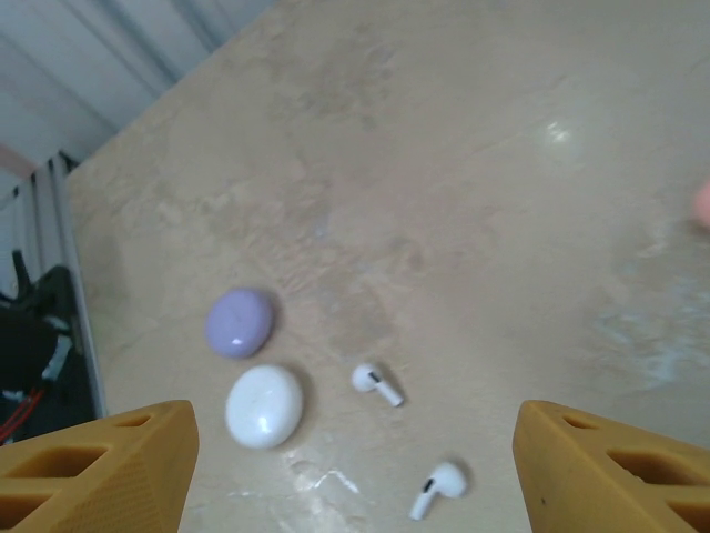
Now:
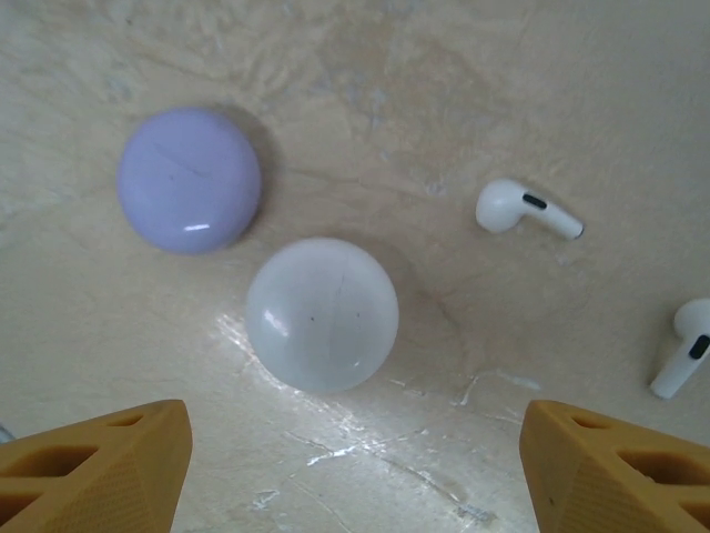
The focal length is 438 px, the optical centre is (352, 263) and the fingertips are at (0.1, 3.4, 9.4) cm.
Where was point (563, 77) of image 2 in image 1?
[421, 321]
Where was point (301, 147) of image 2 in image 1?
[294, 321]
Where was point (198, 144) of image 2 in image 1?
[245, 307]
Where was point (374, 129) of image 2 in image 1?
[328, 322]
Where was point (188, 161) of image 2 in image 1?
[238, 313]
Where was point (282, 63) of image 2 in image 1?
[302, 279]
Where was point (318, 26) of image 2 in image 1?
[324, 267]
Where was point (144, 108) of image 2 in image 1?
[241, 283]
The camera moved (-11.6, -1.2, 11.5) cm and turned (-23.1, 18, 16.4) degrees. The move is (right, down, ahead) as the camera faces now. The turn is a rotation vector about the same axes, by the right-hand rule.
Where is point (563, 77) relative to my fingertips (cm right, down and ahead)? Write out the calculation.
Match in image 1: (421, 321)
Lens distortion: small
Without the rotation = (421, 321) rotated by (23.1, -18, -16.4) degrees = (270, 140)
Shift in x = 270 - 563 = -293 px
Pixels from centre = 270 - 352 = -82 px
Depth = (focal length * move right - pixels from centre * move ahead) / shift = (438 * (-11.6) - (-82) * 11.5) / (-293) = (-5080.8 - (-943)) / (-293) = -4137.8 / (-293) = 14.1 cm
Right of the camera ≈ 6.9 cm
Down from the camera ≈ -6.1 cm
From the fingertips = (right, down, depth) - fingertips = (6.9, -6.1, 14.1) - (0.1, 3.4, 9.4) = (6.8, -9.5, 4.7) cm
Between the fingers? no
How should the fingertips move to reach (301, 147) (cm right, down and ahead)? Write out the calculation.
Match in image 1: (294, 321)
Lens distortion: small
Without the rotation = (294, 321) rotated by (23.1, -18, -16.4) degrees = (134, 177)
Shift in x = 134 - 301 = -167 px
Pixels from centre = 134 - 352 = -218 px
Depth = (focal length * move right - pixels from centre * move ahead) / shift = (438 * (-11.6) - (-218) * 11.5) / (-167) = (-5080.8 - (-2507)) / (-167) = -2573.8 / (-167) = 15.4 cm
Right of the camera = (x - centre x) * depth / focal length = (301 - 352) * 15.4 / 438 = -1.8 cm
Down from the camera = (y - centre y) * depth / focal length = (147 - 263) * 15.4 / 438 = -4.1 cm
From the fingertips = (right, down, depth) - fingertips = (-1.8, -4.1, 15.4) - (0.1, 3.4, 9.4) = (-1.9, -7.5, 6.0) cm
Between the fingers? no
